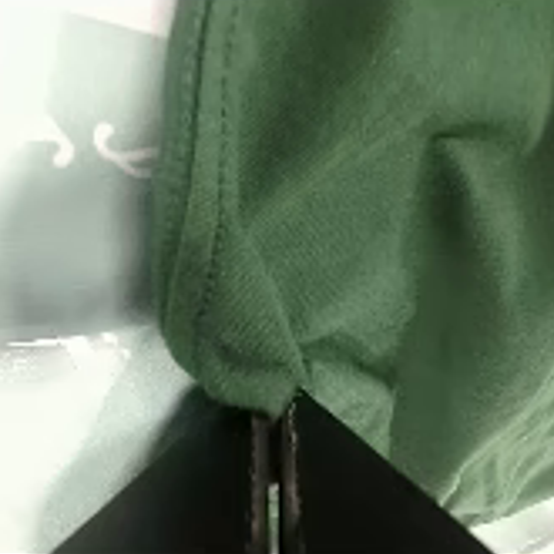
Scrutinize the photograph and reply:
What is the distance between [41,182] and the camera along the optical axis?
0.131 meters

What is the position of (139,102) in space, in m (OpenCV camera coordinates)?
(-0.023, -0.029, 0.134)

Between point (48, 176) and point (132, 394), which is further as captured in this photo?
point (132, 394)

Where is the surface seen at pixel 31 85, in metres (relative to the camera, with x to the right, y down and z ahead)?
(-0.036, -0.028, 0.121)

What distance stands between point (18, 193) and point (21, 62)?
2.2cm

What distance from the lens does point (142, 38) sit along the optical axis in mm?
128

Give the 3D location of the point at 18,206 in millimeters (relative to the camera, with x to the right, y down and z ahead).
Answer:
(-42, -11, 131)

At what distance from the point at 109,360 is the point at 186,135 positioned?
0.052 m

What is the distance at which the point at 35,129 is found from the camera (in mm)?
125

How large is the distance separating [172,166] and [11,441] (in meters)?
0.065

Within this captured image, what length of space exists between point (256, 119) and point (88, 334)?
0.052 m

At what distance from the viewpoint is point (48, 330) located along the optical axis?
0.150 m

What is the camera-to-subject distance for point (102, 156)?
0.445ft

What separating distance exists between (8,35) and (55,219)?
3.3cm

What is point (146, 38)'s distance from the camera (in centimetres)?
12.9

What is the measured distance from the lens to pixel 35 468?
16.9 cm

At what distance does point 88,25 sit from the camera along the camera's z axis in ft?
0.397

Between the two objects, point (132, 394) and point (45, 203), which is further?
point (132, 394)

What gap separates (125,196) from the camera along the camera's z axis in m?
0.143

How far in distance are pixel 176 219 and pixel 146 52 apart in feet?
0.098
